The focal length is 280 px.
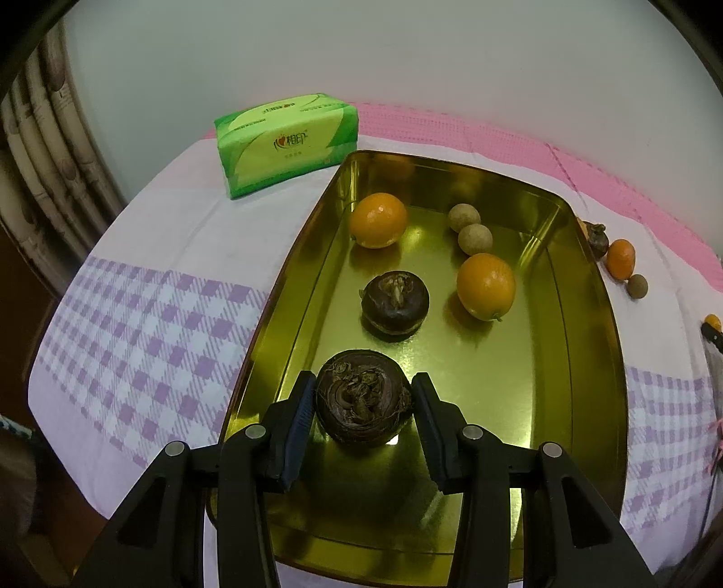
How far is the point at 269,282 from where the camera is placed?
0.174 m

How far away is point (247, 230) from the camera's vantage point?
0.202 m

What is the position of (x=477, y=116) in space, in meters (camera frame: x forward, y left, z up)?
(0.349, -0.187, 0.309)

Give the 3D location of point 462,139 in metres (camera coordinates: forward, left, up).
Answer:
(0.304, -0.131, 0.220)

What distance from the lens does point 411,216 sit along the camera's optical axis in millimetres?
209

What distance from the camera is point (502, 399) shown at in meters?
0.135

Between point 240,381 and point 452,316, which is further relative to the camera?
point 452,316

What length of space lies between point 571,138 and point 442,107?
0.235 metres

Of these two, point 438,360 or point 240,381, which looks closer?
point 240,381

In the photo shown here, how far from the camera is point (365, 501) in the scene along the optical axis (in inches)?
4.29

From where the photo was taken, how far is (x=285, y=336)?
13.2cm

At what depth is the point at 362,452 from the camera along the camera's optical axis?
0.122 meters

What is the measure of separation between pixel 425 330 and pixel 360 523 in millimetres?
111

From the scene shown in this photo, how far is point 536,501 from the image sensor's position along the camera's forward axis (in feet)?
0.167

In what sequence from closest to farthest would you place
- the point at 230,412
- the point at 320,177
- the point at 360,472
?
the point at 230,412 < the point at 360,472 < the point at 320,177

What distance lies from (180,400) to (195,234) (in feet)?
0.468

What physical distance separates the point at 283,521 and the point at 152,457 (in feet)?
0.287
